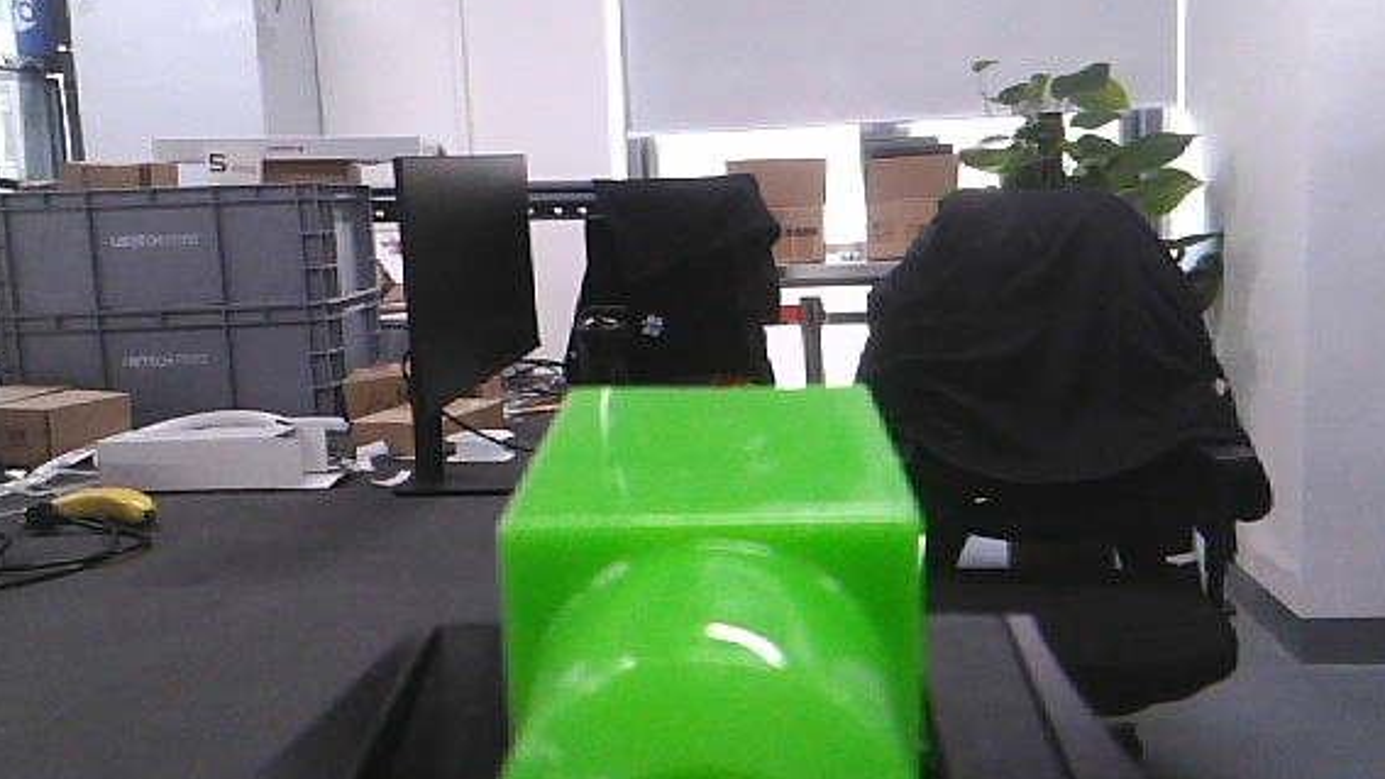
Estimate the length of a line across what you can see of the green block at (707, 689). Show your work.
Actual size ~ 3.1 cm
Edges: (506, 689), (924, 689)
Size in the image = 924 - 506 = 418 px
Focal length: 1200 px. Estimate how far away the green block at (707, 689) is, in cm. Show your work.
Depth = focal length * actual size / size in the image = 1200 * 3.1 / 418 = 8.9 cm
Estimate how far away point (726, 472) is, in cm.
10.0
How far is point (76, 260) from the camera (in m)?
1.998
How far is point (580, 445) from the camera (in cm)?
10.7
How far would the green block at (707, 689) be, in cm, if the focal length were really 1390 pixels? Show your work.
Depth = focal length * actual size / size in the image = 1390 * 3.1 / 418 = 10.3 cm
